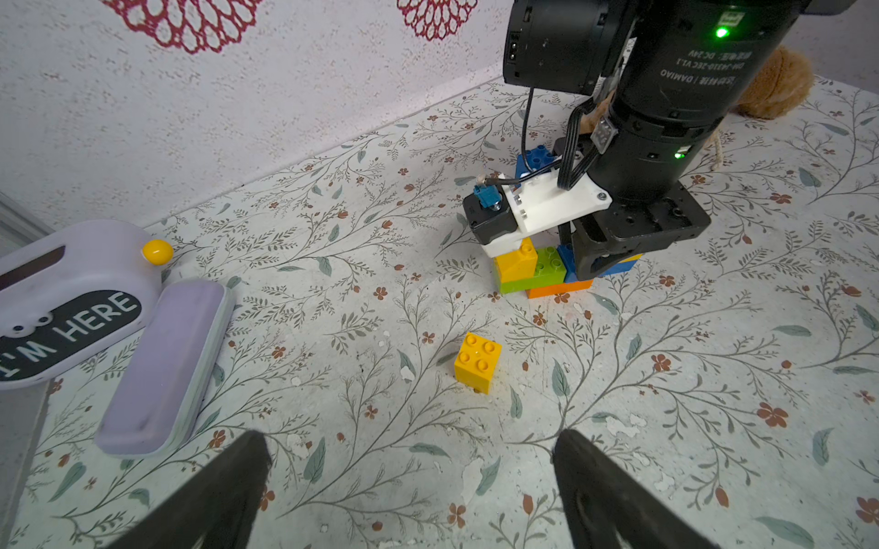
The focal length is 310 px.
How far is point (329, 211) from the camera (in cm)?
45.2
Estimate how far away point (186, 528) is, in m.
0.064
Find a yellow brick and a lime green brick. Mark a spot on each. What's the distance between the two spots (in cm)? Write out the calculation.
Yellow brick: pixel (477, 357), depth ≈ 26.3 cm
Lime green brick: pixel (550, 271), depth ≈ 27.7 cm
Gap in the image plane ≈ 9.8 cm
Depth gap = 27.7 - 26.3 = 1.4 cm
Total distance = √(gap in the image plane² + depth gap²) = √(9.8² + 1.4²) = 9.9 cm
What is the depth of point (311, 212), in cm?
45.6
